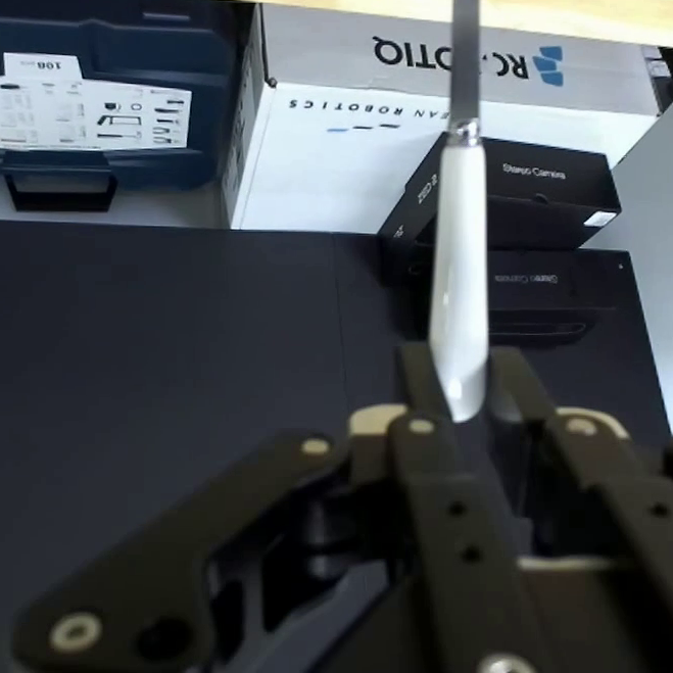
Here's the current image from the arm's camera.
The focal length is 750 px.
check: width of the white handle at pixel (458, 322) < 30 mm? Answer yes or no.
Yes.
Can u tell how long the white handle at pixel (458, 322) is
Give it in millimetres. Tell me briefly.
It's about 59 mm long.
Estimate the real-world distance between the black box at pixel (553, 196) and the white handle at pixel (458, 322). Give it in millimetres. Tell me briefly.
About 664 mm apart.
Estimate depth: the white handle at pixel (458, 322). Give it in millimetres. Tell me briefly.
Close to 159 mm.
